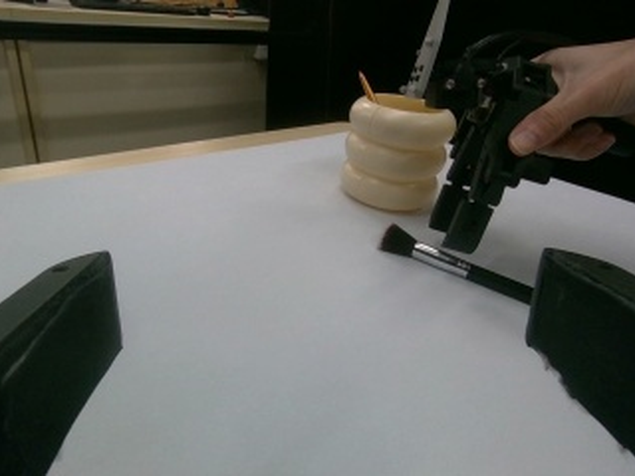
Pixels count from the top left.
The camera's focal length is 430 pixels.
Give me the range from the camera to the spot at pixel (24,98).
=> 50 in.
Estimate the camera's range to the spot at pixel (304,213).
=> 16 in.
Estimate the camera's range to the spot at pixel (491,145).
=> 12 in.
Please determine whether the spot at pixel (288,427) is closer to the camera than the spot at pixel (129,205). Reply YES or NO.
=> YES.
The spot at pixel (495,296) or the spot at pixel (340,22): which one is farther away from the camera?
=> The spot at pixel (340,22).
